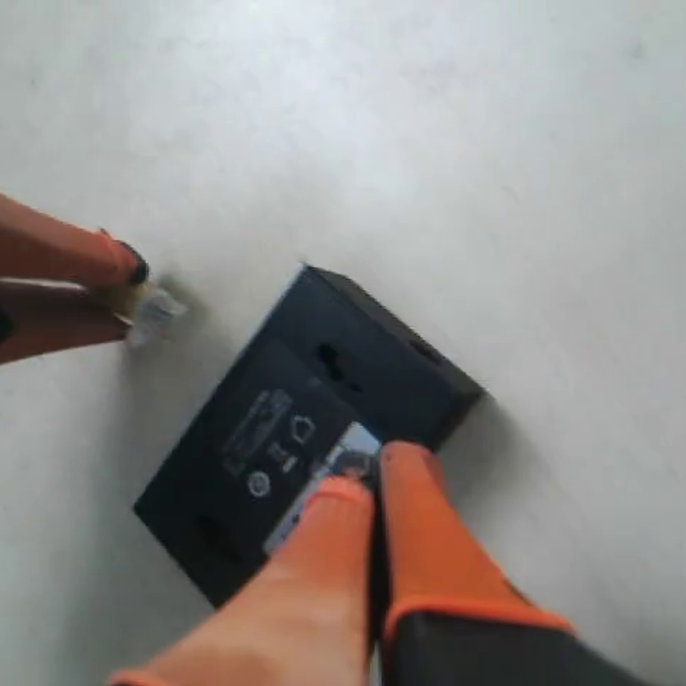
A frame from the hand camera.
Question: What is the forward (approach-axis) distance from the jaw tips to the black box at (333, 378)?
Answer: 3.8 centimetres.

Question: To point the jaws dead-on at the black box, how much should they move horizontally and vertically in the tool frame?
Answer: 1.0 centimetres to the left and 0.4 centimetres up.

